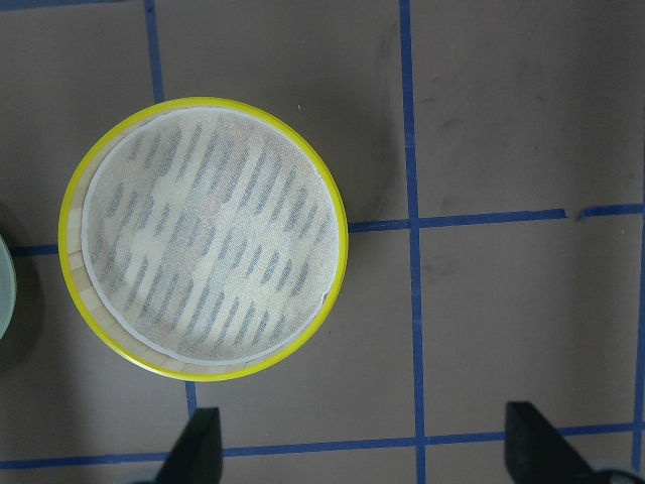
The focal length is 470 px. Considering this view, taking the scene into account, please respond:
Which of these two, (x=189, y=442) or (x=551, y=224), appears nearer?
(x=189, y=442)

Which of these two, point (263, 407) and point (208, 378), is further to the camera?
point (263, 407)

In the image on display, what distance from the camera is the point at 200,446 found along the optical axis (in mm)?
121

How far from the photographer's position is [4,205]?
0.475m

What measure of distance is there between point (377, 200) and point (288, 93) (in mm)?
138

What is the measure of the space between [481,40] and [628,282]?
0.965 feet

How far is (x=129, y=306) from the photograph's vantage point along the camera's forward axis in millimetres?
398

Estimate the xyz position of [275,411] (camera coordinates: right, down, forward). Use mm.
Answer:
(-58, 189, 510)

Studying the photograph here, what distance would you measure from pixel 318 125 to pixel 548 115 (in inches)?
9.04

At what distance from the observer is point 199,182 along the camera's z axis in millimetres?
388

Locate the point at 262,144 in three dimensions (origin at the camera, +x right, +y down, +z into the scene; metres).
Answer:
(-0.054, -0.077, 0.379)

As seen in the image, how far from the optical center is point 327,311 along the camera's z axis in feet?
1.223

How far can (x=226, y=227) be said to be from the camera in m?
0.394

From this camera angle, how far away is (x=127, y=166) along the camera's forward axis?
381 millimetres

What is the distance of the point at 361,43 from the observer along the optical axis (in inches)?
17.87

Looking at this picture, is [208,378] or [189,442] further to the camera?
[208,378]

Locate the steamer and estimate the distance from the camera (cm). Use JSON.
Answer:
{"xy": [81, 293], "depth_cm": 38.0}

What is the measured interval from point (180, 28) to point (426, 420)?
480 millimetres
